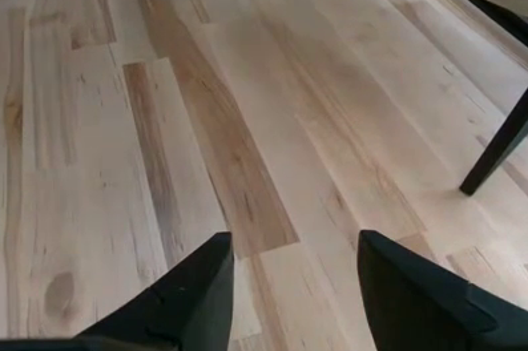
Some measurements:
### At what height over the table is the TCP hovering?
155 millimeters

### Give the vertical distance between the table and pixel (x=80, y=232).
0 millimeters

